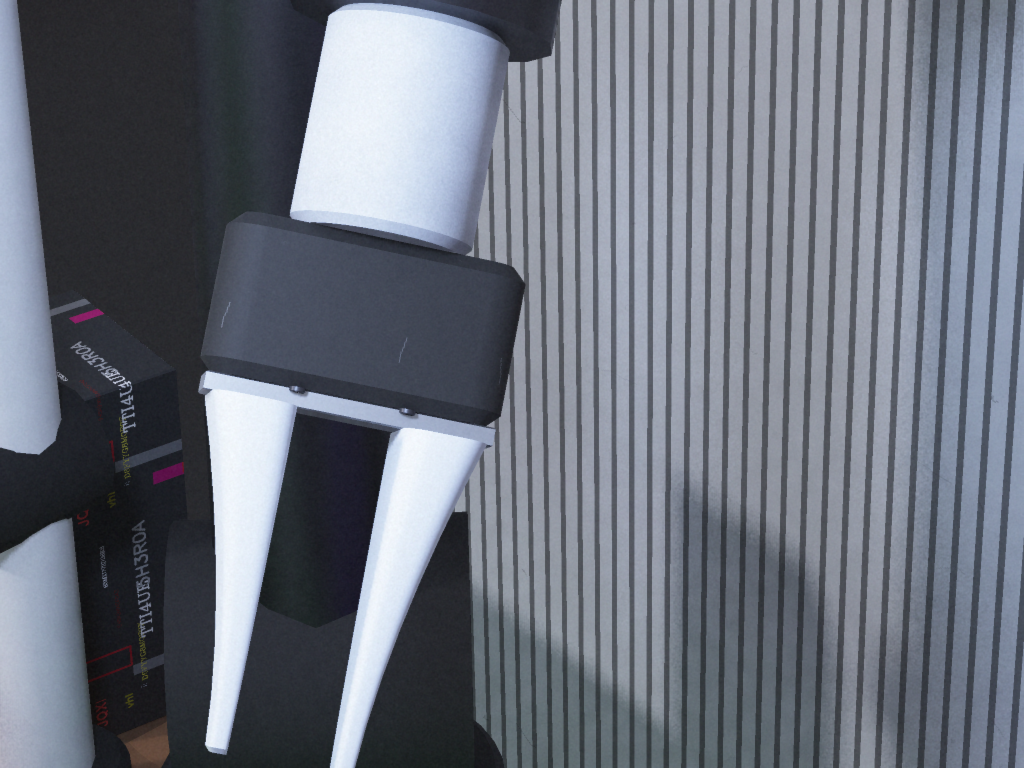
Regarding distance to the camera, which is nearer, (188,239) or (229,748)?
(229,748)

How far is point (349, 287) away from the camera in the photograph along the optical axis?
1007 millimetres

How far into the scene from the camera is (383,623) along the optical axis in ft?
3.286

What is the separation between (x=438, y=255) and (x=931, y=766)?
22.35 inches

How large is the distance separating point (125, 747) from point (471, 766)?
16.7cm

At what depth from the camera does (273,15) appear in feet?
3.871

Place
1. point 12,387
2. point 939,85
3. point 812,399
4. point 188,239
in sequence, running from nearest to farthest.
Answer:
point 12,387, point 939,85, point 812,399, point 188,239

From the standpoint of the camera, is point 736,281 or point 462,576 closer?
point 462,576

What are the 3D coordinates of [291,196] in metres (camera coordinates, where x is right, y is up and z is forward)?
(-0.080, 0.068, 1.207)

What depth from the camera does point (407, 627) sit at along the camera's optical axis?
4.196 ft

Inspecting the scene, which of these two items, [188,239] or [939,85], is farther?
[188,239]

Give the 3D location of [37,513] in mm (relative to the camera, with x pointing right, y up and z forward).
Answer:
(-182, -50, 1282)

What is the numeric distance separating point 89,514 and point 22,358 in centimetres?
14.3

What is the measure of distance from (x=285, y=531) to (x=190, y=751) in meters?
0.097

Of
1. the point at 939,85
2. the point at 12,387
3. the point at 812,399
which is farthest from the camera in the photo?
the point at 812,399

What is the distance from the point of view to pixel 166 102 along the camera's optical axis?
159.65 inches

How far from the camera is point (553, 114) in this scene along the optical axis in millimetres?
1582

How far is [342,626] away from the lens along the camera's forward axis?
1.279m

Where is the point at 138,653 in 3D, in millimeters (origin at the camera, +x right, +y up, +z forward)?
(-160, -115, 1432)

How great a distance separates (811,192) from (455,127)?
0.456 m

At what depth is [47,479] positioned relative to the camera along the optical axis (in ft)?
4.202

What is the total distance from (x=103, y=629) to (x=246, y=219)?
0.445 metres

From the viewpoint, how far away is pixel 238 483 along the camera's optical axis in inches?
39.09
